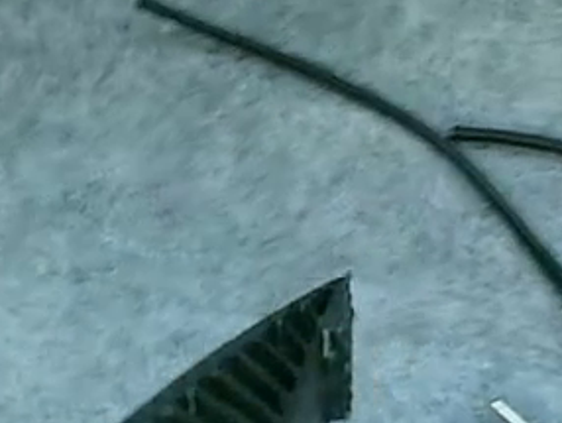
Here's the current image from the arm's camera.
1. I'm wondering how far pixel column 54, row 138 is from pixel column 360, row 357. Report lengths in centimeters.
Looks like 10.1 cm.
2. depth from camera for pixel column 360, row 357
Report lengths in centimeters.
Depth: 22.7 cm.
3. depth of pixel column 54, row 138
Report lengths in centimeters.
About 24.8 cm.
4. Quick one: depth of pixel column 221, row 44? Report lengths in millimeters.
Estimated at 233 mm.
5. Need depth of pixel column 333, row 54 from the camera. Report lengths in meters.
Around 0.225 m.
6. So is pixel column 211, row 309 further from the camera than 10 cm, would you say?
Yep
